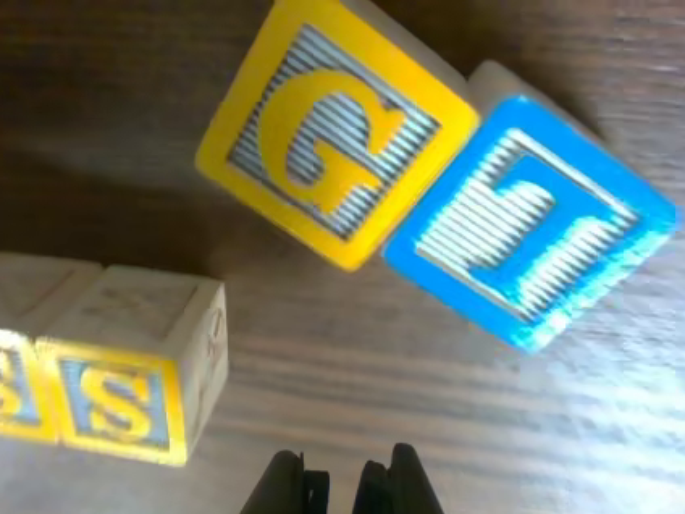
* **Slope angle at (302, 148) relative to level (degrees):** 1 degree
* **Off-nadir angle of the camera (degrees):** 28 degrees
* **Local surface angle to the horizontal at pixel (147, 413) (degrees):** 1 degree
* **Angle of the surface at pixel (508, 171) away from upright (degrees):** 87 degrees
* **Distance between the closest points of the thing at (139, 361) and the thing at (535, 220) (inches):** 1.8 inches
